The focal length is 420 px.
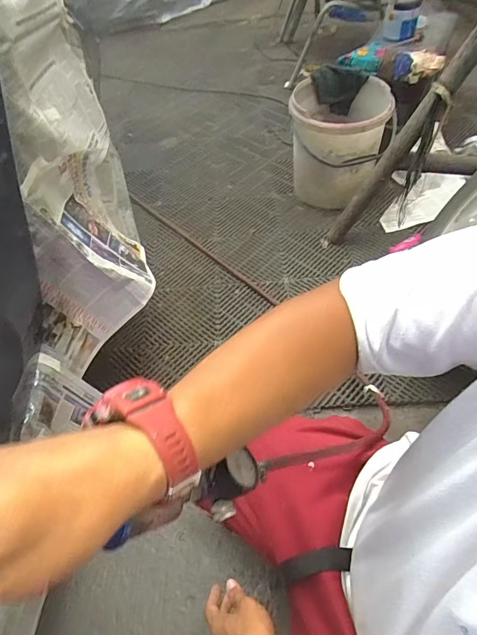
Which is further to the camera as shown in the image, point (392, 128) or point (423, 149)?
point (392, 128)

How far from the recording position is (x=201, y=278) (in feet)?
4.16

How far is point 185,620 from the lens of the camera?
0.79m

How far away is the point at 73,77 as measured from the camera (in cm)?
90.9

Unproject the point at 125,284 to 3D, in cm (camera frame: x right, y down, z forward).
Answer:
(-22.9, -6.7, 86.3)

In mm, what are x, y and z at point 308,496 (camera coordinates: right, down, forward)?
(93, 240, 566)

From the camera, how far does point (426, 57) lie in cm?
126.9

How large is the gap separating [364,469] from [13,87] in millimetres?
790

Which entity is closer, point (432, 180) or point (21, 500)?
point (21, 500)

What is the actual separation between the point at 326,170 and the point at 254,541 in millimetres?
1031

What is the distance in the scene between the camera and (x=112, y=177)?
3.643 ft

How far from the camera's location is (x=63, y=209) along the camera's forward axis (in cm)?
80.9

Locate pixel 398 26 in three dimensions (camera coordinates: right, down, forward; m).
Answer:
(0.503, -0.917, 1.338)

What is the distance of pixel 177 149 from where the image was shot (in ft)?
5.49

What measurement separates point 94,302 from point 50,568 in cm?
71.2

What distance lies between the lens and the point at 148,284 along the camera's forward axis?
0.90 m

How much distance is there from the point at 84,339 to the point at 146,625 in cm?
55.4

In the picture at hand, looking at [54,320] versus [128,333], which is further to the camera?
[128,333]

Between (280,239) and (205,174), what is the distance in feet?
1.46

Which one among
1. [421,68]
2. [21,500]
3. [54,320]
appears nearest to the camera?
[21,500]

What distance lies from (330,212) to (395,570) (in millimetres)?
1186

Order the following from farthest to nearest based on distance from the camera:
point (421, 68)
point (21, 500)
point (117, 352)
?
point (421, 68)
point (117, 352)
point (21, 500)

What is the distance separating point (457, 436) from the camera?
338 millimetres
